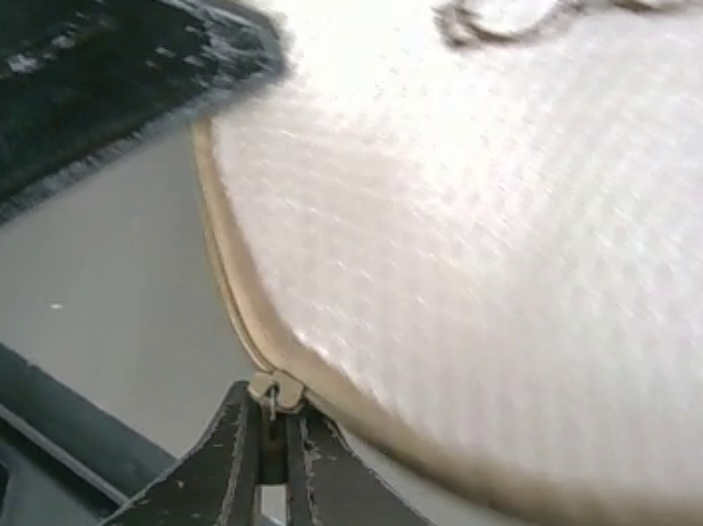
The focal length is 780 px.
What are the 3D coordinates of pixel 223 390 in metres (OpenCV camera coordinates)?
(-0.046, 0.045, 0.273)

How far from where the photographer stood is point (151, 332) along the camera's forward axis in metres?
0.291

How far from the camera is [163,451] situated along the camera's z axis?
0.962ft

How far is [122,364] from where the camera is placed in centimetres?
29.9

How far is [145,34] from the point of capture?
149 millimetres

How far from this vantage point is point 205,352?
0.278 m

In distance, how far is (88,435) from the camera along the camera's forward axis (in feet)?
1.058

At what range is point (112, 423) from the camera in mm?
310

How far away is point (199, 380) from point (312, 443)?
0.589 ft

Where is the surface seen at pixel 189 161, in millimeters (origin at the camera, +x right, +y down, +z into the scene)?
(-59, -37, 283)

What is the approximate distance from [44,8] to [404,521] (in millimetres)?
113

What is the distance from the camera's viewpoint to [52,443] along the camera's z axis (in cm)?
33.4

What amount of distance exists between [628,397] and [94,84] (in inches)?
4.30

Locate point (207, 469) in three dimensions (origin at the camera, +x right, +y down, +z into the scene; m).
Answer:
(-0.018, 0.026, 0.096)

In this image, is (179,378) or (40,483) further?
(40,483)

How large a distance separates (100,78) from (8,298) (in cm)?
22.1

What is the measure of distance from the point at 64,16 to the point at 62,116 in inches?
0.72

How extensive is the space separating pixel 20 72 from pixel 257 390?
0.240 feet

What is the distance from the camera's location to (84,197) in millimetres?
311
